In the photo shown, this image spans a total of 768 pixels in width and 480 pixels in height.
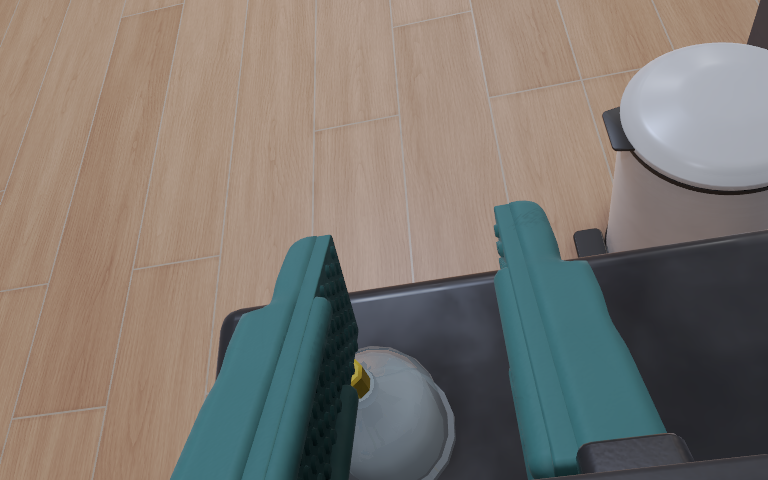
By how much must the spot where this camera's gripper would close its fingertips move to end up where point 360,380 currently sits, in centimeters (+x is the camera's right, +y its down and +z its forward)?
(-1.6, 3.6, 4.8)

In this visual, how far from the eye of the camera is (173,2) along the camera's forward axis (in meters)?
1.898

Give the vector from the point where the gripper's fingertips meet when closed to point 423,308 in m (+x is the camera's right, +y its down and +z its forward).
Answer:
(0.008, 0.022, 0.128)

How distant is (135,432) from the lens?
1181 millimetres

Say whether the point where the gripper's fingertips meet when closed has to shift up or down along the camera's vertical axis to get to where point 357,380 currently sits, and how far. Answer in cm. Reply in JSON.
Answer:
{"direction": "down", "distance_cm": 3.6}

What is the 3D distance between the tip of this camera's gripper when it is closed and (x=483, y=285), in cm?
13.3

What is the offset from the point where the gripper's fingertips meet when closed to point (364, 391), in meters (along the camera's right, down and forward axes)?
(-0.015, 0.041, 0.055)

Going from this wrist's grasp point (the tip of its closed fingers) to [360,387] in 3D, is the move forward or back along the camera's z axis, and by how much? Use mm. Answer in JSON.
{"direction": "forward", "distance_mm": 51}

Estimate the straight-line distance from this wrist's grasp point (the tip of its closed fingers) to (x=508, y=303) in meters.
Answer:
0.045

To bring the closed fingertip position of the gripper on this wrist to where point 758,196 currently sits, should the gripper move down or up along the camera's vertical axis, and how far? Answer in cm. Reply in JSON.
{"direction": "up", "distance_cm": 6.1}

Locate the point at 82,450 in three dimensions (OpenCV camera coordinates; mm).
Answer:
(-549, 383, 1184)

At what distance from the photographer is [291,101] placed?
1562 millimetres

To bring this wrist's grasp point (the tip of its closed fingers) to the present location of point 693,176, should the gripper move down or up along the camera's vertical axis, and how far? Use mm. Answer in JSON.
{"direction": "up", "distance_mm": 85}

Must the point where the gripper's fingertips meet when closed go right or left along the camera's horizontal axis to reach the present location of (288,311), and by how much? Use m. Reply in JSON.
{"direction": "left", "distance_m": 0.027}

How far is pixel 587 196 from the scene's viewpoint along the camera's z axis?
124.0 cm

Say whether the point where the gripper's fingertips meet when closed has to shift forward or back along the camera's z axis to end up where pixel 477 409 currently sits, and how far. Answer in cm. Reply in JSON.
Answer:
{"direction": "forward", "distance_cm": 10.0}

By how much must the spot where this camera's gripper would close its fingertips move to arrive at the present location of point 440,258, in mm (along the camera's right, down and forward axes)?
(98, 28, 1084)
